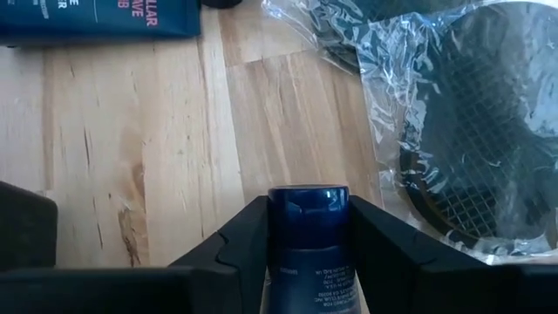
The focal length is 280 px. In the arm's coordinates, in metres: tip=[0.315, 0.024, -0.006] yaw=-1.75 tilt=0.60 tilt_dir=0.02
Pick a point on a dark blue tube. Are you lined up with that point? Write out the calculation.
Dark blue tube: pixel (307, 240)
Spot straight below the gripper: (312, 204)
Offset right in the picture ≈ -0.001 m
Offset up in the picture ≈ -0.012 m
Picture right, in the arm's axes = (cos(yaw), sin(yaw)) = (cos(-1.75), sin(-1.75)) = (-0.178, -0.984)
Picture up, in the arm's axes = (-sin(yaw), cos(yaw)) = (0.984, -0.178)
Move = offset right × picture right + offset up × picture up = -0.001 × (-0.178, -0.984) + (-0.012) × (0.984, -0.178) = (-0.012, 0.003) m
New position = tip + move = (0.315, 0.024) + (-0.012, 0.003) = (0.303, 0.027) m
Length of the move = √((-0.012)² + 0.003²) = 0.012 m
Lined up (within 0.02 m)? 0.012 < 0.02, so yes
